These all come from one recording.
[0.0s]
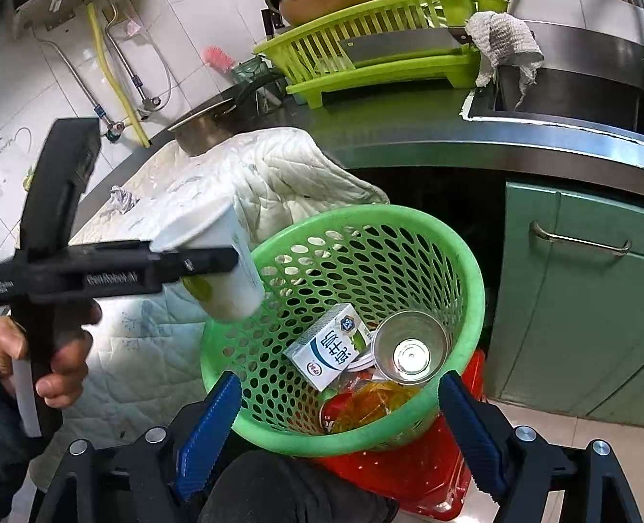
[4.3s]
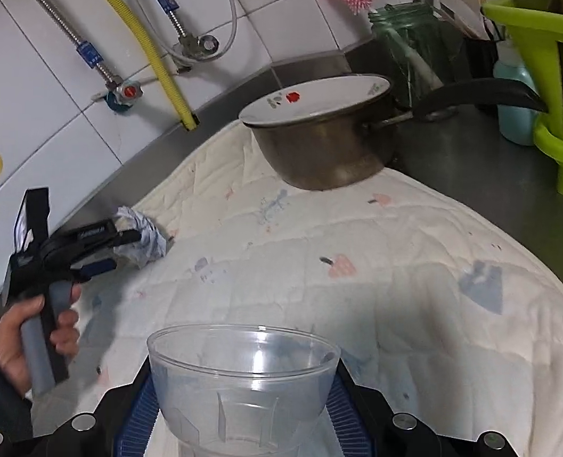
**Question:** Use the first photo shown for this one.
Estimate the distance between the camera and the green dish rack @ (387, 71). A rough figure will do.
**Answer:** Around 16 inches.

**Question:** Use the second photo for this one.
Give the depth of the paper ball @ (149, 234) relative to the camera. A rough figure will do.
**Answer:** Estimated at 16 inches.

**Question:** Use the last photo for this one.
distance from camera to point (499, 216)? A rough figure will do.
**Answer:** 10 inches, roughly.

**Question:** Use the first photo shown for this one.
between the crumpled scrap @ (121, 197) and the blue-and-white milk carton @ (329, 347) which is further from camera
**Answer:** The crumpled scrap is deeper.

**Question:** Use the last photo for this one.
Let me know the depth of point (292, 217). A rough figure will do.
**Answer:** Somewhere near 14 inches.

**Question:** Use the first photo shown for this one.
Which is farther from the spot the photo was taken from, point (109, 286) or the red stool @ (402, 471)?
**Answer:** It's the red stool @ (402, 471).

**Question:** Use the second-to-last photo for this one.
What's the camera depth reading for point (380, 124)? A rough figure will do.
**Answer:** Close to 14 inches.

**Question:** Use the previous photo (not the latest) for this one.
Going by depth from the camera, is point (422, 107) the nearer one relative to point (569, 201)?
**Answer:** no

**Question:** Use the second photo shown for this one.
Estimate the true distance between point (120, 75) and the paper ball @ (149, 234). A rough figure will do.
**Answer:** I get 9 inches.

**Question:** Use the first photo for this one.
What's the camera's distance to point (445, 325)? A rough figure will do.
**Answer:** I'd estimate 12 inches.

